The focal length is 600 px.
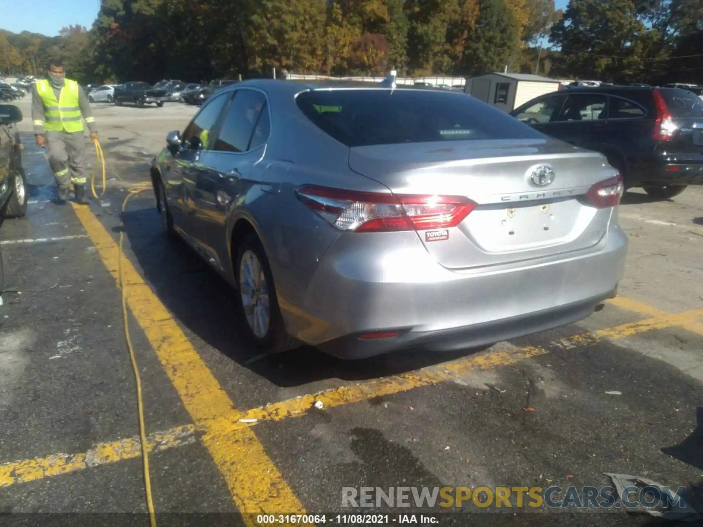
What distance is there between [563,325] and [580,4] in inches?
2997

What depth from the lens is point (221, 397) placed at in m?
3.27

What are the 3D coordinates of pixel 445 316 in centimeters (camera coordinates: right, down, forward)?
(44, 25, 284)

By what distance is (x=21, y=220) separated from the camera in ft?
23.9

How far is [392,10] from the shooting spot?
5878 centimetres

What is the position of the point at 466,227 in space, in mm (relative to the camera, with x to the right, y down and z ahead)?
(537, -170, 2818)

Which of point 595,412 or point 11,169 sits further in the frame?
point 11,169

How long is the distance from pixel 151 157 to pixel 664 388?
1200cm

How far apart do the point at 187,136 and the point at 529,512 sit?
13.6 feet

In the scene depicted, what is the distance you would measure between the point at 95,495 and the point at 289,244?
1403mm

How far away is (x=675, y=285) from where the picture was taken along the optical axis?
5.20 meters

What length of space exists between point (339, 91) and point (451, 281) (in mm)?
1595

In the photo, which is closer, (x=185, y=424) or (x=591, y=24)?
(x=185, y=424)

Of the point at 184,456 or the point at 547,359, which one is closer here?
the point at 184,456

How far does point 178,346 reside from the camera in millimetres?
3912

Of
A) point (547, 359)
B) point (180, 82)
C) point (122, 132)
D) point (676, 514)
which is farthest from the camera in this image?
point (180, 82)

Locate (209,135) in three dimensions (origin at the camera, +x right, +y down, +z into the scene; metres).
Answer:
(-1.09, -0.98, 4.65)

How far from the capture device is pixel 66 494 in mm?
2510

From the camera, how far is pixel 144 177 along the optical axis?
10.6 m

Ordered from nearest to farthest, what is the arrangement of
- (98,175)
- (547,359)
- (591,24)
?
(547,359) < (98,175) < (591,24)

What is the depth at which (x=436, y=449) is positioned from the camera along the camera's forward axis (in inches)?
111

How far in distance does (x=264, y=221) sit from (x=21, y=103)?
46.6 meters

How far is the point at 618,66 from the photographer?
6531 centimetres
